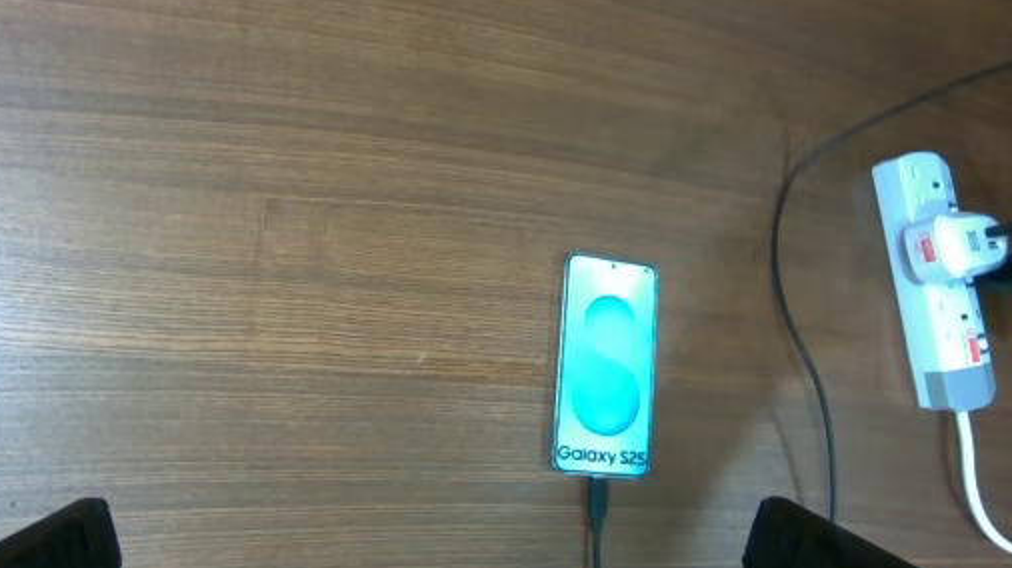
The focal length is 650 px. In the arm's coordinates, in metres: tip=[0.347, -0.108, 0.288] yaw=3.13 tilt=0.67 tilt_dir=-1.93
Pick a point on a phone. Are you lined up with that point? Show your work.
Phone: at (603, 433)
Where the gripper would land if it went straight down: (300, 441)
Error right in the image ~ 0.196 m
Error up in the image ~ 0.005 m
Image right, in the arm's axes = (cos(yaw), sin(yaw)) = (cos(3.13), sin(3.13)) = (-1.000, 0.012)
Image up, in the arm's axes = (-sin(yaw), cos(yaw)) = (-0.012, -1.000)
Move = error right * image right + error up * image up = 0.196 * (-1.000, 0.012) + 0.005 * (-0.012, -1.000) = (-0.196, -0.003) m
New position = tip + move = (0.347, -0.108) + (-0.196, -0.003) = (0.151, -0.111) m
Distance to move = sqrt((-0.196)**2 + (-0.003)**2) = 0.196 m
Lined up (within 0.02 m)? 0.196 >= 0.02, so no
